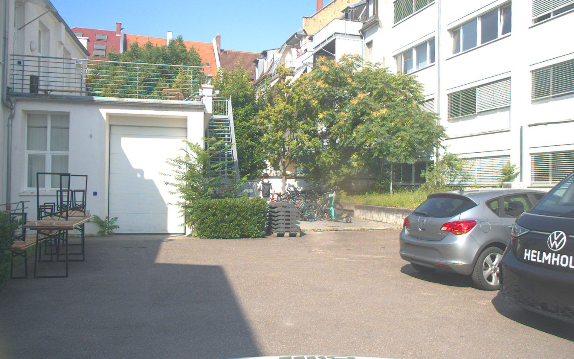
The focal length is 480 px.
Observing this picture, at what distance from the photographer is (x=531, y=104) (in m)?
18.9

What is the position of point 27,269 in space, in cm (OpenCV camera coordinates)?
(-440, 147, 806)

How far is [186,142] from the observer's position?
1582 cm

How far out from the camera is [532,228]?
553 centimetres

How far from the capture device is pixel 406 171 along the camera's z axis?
2423 cm

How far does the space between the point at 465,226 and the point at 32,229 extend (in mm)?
6513

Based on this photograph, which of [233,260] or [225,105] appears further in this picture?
[225,105]

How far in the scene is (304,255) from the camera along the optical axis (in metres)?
10.8

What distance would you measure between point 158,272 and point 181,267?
26.7 inches

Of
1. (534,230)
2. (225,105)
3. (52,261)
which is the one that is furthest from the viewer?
(225,105)

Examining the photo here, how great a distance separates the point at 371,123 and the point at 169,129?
9684 mm

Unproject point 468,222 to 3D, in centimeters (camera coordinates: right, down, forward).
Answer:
(267, 66, 727)

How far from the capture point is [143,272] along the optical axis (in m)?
8.08

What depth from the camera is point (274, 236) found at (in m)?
14.3

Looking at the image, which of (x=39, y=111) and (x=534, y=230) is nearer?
(x=534, y=230)

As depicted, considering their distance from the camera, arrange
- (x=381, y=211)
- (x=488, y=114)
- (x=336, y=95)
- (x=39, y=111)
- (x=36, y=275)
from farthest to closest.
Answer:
(x=336, y=95)
(x=488, y=114)
(x=381, y=211)
(x=39, y=111)
(x=36, y=275)

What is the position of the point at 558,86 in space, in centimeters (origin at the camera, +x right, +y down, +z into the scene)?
(1080, -350, 1958)

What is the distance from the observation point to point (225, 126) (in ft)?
76.0

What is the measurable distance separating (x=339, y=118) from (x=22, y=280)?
17.1m

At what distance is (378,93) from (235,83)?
8457 mm

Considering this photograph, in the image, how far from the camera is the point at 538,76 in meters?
19.2

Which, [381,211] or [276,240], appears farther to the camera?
[381,211]

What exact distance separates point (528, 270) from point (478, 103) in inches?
710
